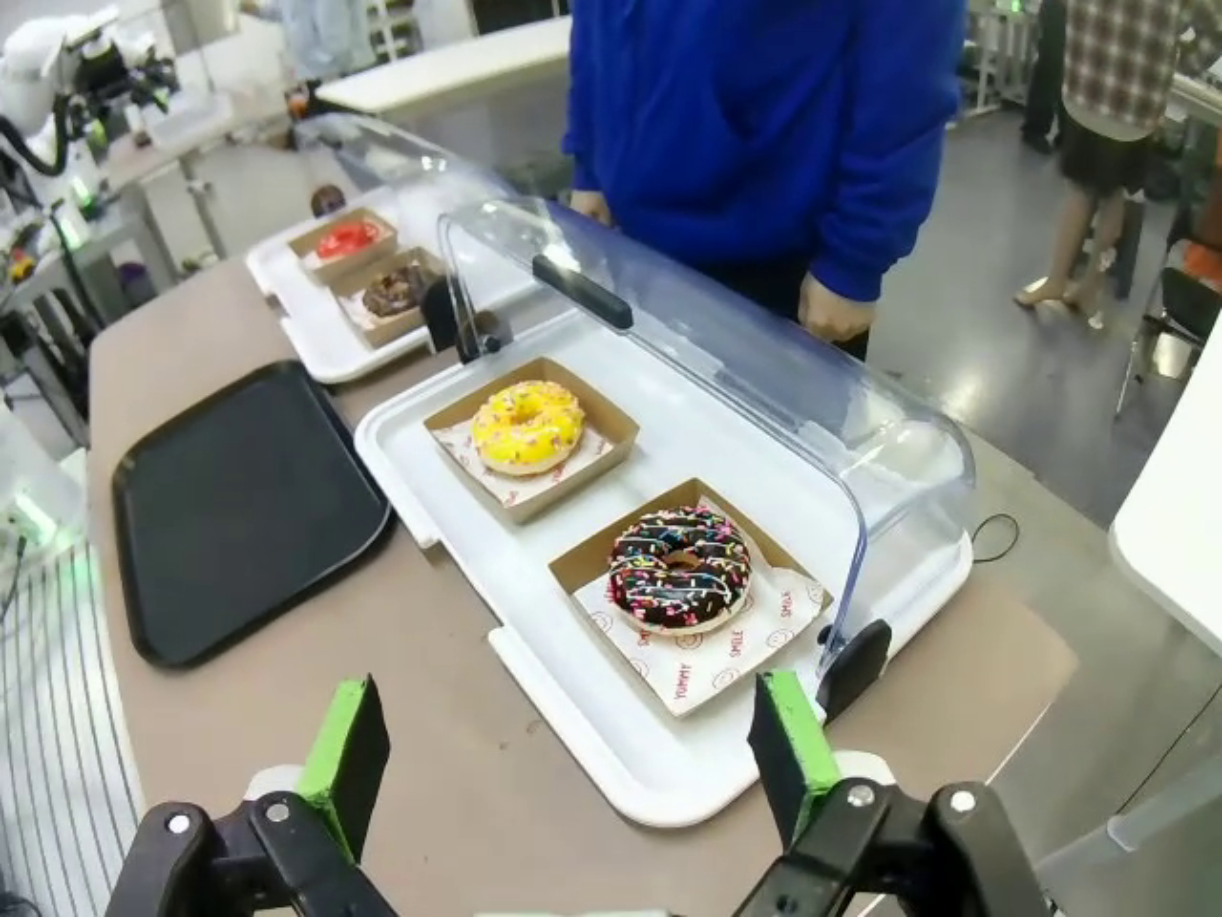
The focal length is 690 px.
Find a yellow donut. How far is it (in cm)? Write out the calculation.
Pixel: (527, 428)
Edge pixels: (474, 427), (581, 427)
Size in pixels = 581 - 474 = 107 px
True size ≈ 9.0 cm
Distance = focal length * true size / size in pixels = 690 * 9.0 / 107 = 58.0 cm
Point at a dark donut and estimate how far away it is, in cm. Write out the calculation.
Pixel: (669, 593)
Edge pixels: (611, 569), (749, 569)
Size in pixels = 749 - 611 = 138 px
True size ≈ 8.9 cm
Distance = focal length * true size / size in pixels = 690 * 8.9 / 138 = 44.5 cm
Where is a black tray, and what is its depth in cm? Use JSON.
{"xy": [249, 505], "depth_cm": 57.6}
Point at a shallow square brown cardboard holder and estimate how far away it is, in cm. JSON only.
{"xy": [621, 430], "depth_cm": 55.1}
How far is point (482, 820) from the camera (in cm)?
37.3
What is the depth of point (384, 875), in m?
0.351
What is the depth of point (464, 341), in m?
0.619
